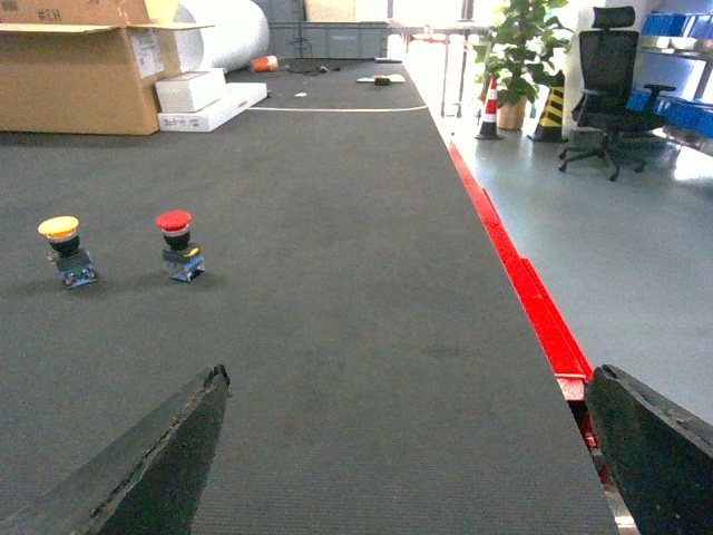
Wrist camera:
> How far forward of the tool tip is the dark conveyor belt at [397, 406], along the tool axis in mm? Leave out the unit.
196
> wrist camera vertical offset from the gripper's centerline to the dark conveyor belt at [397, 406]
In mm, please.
213 down
